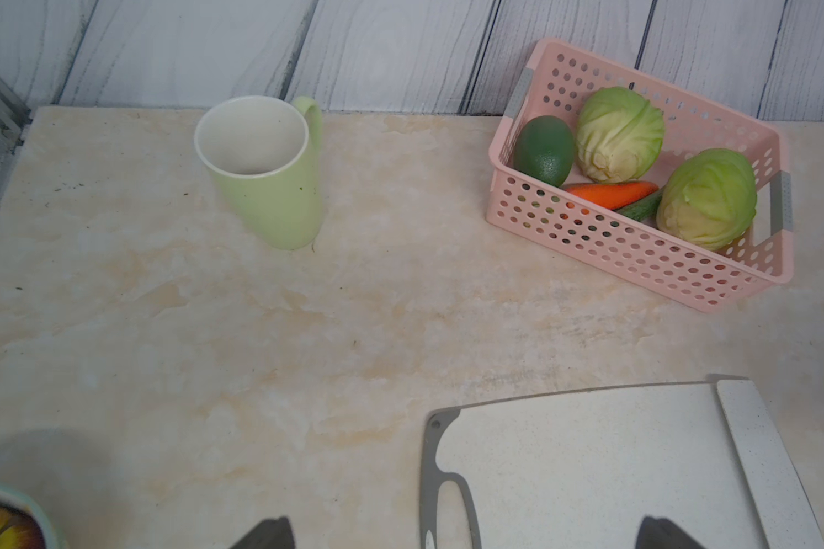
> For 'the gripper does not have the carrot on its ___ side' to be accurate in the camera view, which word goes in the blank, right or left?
left
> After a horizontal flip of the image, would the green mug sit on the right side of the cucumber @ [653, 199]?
yes
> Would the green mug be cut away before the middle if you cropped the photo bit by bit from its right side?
no
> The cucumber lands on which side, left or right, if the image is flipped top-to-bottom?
right
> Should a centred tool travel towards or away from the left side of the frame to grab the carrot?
away from
